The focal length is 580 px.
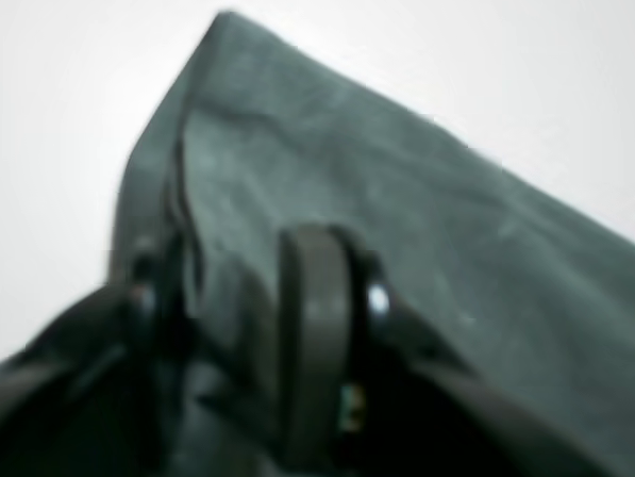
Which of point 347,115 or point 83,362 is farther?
point 347,115

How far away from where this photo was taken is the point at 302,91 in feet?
0.540

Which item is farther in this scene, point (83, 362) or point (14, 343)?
point (14, 343)

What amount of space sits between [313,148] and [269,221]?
0.079 feet

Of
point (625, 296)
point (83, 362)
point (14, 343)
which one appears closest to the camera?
point (83, 362)

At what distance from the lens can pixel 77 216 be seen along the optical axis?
0.150m

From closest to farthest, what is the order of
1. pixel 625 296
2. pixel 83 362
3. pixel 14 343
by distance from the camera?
pixel 83 362 < pixel 14 343 < pixel 625 296

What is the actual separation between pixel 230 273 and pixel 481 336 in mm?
75

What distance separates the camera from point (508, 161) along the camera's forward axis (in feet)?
0.629

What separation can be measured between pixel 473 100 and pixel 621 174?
0.180ft

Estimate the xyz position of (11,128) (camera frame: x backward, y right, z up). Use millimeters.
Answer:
(-150, -82, 30)

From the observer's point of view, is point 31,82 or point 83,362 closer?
point 83,362

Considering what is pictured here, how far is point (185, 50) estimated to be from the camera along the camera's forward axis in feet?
0.553

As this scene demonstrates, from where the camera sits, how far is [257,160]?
0.158 m

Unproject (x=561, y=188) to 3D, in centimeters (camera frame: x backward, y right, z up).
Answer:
(-19.5, 7.5, 1.5)

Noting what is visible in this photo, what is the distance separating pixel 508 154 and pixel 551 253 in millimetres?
34

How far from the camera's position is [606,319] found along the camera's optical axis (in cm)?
18.0

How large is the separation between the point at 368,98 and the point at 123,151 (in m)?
0.070

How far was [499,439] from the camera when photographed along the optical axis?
6.7 centimetres

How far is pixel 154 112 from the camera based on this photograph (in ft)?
0.526

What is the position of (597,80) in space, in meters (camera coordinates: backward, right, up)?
(-0.208, 0.090, 0.050)

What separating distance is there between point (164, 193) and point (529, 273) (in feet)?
0.346

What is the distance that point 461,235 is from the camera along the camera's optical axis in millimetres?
171
